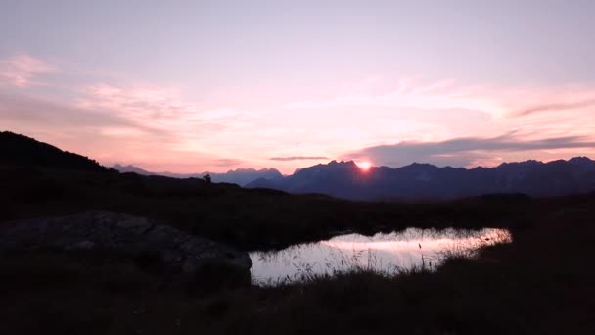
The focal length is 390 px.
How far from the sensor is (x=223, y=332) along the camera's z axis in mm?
7418

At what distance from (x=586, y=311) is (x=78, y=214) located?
21096 mm

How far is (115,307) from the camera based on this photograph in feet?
31.2

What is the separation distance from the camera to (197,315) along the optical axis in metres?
8.62

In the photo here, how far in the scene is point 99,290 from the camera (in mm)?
11094

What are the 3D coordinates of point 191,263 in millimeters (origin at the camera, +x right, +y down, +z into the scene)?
(-4223, 3833, 15555)

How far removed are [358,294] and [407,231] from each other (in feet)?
76.9

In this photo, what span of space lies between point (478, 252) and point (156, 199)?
2750 cm

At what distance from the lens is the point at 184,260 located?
16.1 metres

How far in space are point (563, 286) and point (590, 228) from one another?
10428mm

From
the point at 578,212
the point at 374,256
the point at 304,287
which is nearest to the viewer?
the point at 304,287

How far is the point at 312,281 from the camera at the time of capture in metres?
10.7

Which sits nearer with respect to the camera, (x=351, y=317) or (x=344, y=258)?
(x=351, y=317)

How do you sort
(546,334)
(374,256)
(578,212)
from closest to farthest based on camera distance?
(546,334) → (374,256) → (578,212)

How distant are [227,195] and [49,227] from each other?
25489 mm

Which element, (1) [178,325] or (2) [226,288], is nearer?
(1) [178,325]

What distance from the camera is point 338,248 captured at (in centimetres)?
2344

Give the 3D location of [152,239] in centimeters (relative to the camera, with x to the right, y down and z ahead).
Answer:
(-671, 332, 1806)

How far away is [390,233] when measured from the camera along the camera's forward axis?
100ft

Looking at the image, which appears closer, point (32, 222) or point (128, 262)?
point (128, 262)

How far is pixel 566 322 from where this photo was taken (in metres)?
7.66

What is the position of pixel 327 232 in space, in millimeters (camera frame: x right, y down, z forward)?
(2398, 5228, 31422)

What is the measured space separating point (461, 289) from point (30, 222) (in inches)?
772
